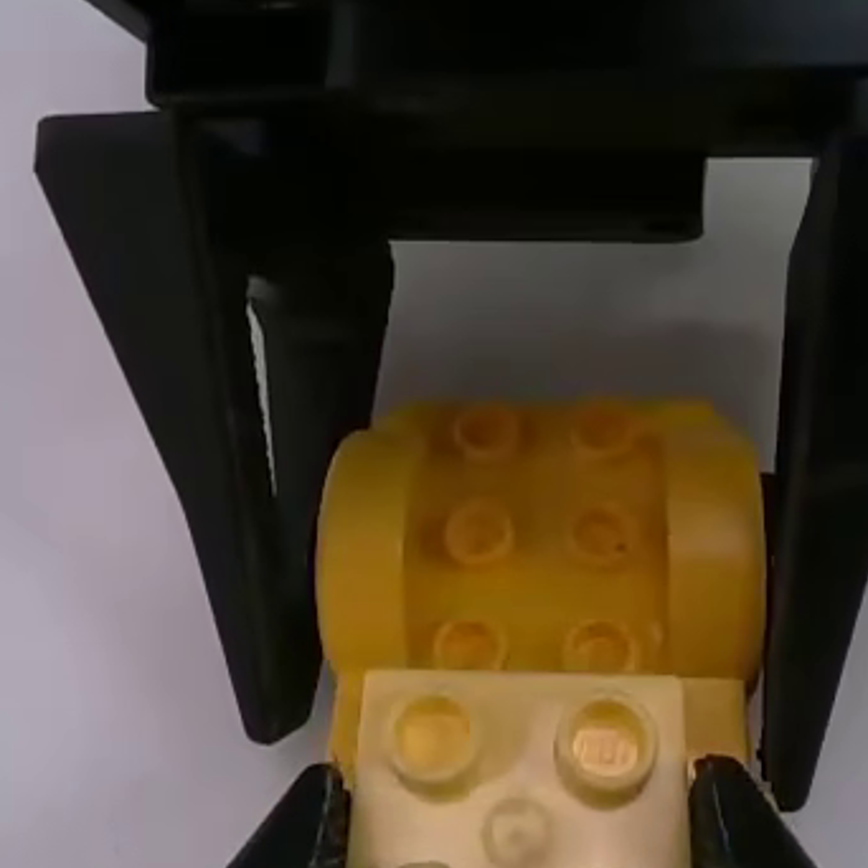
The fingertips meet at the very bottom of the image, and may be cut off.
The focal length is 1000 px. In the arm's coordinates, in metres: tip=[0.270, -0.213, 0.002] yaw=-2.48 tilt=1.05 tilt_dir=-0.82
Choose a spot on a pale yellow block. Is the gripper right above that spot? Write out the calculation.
Pale yellow block: at (519, 866)
Where the gripper would land: (496, 826)
Error right in the image ≈ 0.002 m
Error up in the image ≈ -0.005 m
Image right, in the arm's axes = (cos(yaw), sin(yaw)) = (cos(-2.48), sin(-2.48)) = (-0.789, -0.614)
Image up, in the arm's axes = (-sin(yaw), cos(yaw)) = (0.614, -0.789)
Move = error right * image right + error up * image up = 0.002 * (-0.789, -0.614) + (-0.005) * (0.614, -0.789) = (-0.005, 0.003) m
New position = tip + move = (0.270, -0.213) + (-0.005, 0.003) = (0.265, -0.210) m
Length of the move = sqrt((-0.005)^2 + 0.003^2) = 0.006 m
Lined up (within 0.02 m)? 0.006 < 0.02, so yes
